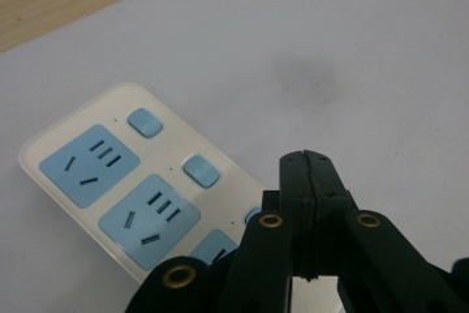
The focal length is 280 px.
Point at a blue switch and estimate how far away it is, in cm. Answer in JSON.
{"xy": [145, 121], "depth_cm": 15.3}
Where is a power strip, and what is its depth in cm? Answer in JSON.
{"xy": [162, 198], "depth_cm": 13.7}
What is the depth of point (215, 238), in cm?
13.4
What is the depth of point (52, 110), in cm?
18.0
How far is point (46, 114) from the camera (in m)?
0.178
